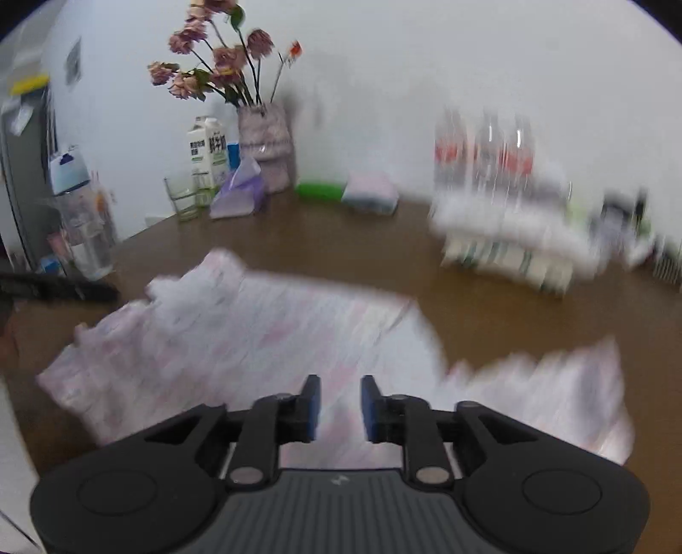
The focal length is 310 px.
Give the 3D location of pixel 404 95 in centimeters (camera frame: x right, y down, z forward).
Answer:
(14.1, -46.7, 57.9)

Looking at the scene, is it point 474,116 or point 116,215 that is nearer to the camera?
point 474,116

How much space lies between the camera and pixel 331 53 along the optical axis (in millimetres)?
585

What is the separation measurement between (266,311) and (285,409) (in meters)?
0.247

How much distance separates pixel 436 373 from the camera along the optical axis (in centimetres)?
25.6

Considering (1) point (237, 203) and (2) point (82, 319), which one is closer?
(2) point (82, 319)

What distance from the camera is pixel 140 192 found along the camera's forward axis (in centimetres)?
121.7

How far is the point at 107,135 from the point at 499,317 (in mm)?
1848

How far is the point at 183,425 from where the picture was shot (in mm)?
73

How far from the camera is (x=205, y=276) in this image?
1.247 feet

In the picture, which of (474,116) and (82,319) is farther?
(474,116)

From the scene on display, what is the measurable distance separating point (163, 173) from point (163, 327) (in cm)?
109.2

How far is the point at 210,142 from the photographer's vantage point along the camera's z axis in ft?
2.050

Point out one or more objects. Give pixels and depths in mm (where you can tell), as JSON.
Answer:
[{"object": "flower vase", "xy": [267, 149], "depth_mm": 696}, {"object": "pale pink garment", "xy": [256, 341], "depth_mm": 293}, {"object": "glass", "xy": [182, 198]}, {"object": "milk carton", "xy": [209, 154], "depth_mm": 635}, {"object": "brown worktop", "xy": [490, 307], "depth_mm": 335}]

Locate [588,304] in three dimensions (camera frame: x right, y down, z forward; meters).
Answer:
(0.332, -0.002, 0.330)

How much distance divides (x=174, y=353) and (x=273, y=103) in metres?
0.650

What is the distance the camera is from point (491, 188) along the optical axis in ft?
1.860

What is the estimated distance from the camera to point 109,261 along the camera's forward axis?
449 millimetres
